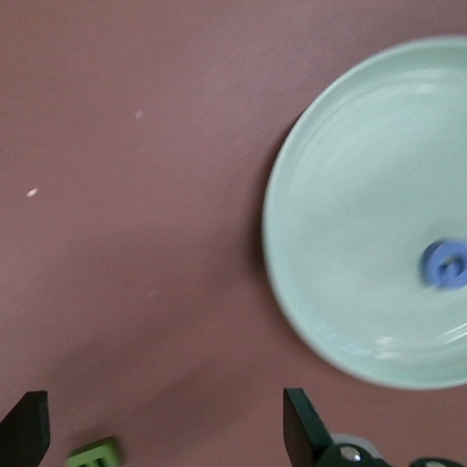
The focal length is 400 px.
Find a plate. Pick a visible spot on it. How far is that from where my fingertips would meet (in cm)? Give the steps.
Where the fingertips would meet: pixel (165, 396), depth ≈ 16.4 cm
Plate: pixel (325, 186), depth ≈ 24.5 cm
Forward = object depth − fingertip depth = 24.5 − 16.4 = 8.1 cm
Right of the fingertips ≈ 9.2 cm
Down from the fingertips ≈ -9.9 cm
Straight-line distance = √(forward² + right² + down²) = √(8.1² + 9.2² + (-9.9)²) = 15.8 cm
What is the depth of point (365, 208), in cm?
24.8
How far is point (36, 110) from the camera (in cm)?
24.2
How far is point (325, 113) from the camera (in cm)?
23.0
